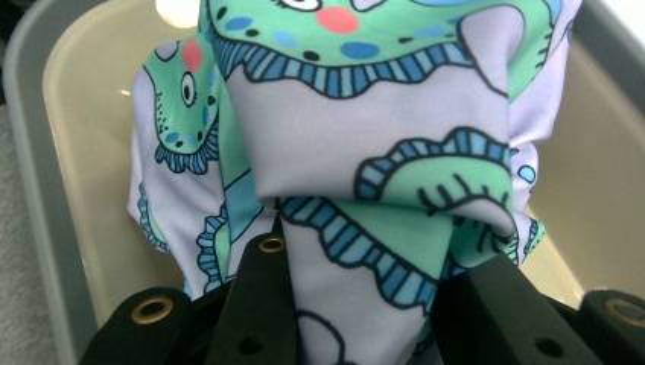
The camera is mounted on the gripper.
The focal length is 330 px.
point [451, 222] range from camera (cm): 6
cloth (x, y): [381, 143]
